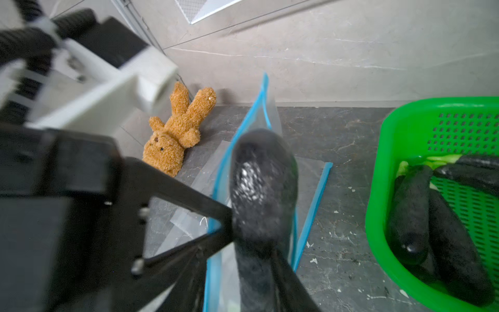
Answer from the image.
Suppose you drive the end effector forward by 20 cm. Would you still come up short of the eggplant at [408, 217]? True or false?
false
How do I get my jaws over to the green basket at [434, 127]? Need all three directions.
Approximately 30.2 cm right, 0.4 cm up and 20.4 cm forward.
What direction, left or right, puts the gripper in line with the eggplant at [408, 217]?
right
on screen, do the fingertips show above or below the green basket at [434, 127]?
The fingertips appear below the green basket at [434, 127] in the photo.
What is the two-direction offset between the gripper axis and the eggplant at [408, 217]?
To center the eggplant at [408, 217] on the tool axis, the gripper moves 21.0 cm right and 7.4 cm down.
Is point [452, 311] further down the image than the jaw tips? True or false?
True.
